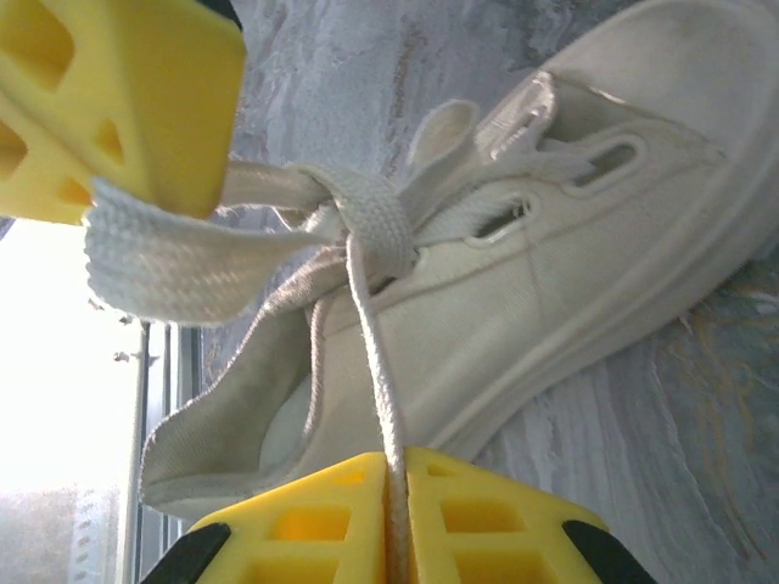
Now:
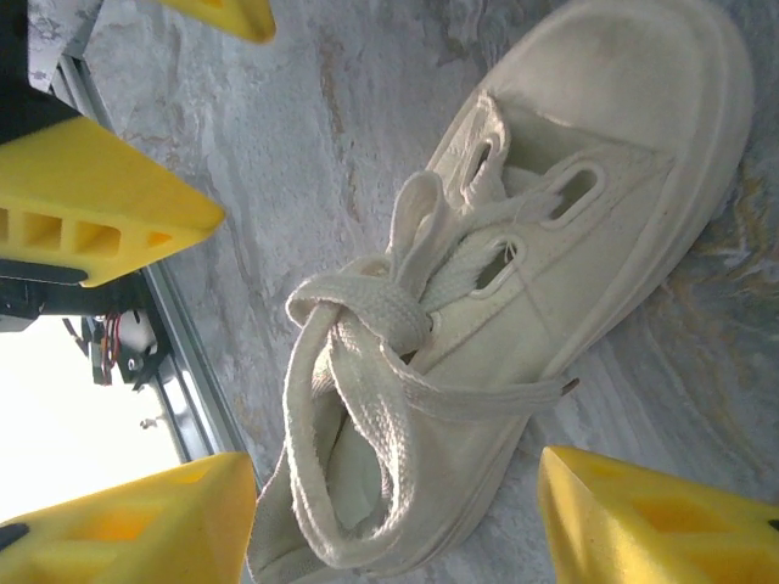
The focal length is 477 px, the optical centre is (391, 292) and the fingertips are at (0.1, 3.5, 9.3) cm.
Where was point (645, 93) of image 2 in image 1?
[712, 78]
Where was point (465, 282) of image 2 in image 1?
[465, 226]
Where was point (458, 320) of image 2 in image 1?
[445, 261]
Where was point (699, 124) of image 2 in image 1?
[761, 125]
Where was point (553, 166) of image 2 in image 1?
[593, 133]
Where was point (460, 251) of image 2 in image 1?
[471, 196]
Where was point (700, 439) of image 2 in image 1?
[682, 500]
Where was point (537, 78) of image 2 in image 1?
[602, 56]
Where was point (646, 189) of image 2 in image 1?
[688, 179]
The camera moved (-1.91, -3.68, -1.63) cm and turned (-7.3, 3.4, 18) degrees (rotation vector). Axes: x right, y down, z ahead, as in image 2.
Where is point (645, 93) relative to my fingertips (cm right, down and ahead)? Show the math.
Match in image 1: (712, 78)
Lens distortion: small
With the camera's turn undone = (712, 78) rotated by (7.3, -3.4, -18) degrees = (603, -82)
Disparity in y = -82 - 93 = -175 px
Pixels from centre = -82 - 292 = -374 px
Depth = (focal length * move down - pixels from centre * move ahead) / disparity = (477 * (-3.68) - (-374) * (-1.63)) / (-175) = (-1755.36 - 609.62) / (-175) = -2364.98 / (-175) = 13.5 cm
Right of the camera = (x - centre x) * depth / focal length = (645 - 391) * 13.5 / 477 = 7.2 cm
Down from the camera = (y - centre y) * depth / focal length = (93 - 292) * 13.5 / 477 = -5.6 cm
From the fingertips = (right, down, depth) - fingertips = (7.2, -5.6, 13.5) - (0.1, 3.5, 9.3) = (7.1, -9.1, 4.2) cm
Would the fingertips close on that exact spot? no
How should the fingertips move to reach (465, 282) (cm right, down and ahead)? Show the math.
Match in image 1: (465, 226)
Lens distortion: small
With the camera's turn undone = (465, 226) rotated by (7.3, -3.4, -18) degrees = (404, 148)
Disparity in y = 148 - 282 = -134 px
Pixels from centre = 148 - 292 = -144 px
Depth = (focal length * move down - pixels from centre * move ahead) / disparity = (477 * (-3.68) - (-144) * (-1.63)) / (-134) = (-1755.36 - 234.72) / (-134) = -1990.08 / (-134) = 14.9 cm
Right of the camera = (x - centre x) * depth / focal length = (465 - 391) * 14.9 / 477 = 2.3 cm
Down from the camera = (y - centre y) * depth / focal length = (282 - 292) * 14.9 / 477 = -0.3 cm
From the fingertips = (right, down, depth) - fingertips = (2.3, -0.3, 14.9) - (0.1, 3.5, 9.3) = (2.2, -3.8, 5.6) cm
Would the fingertips close on that exact spot? no
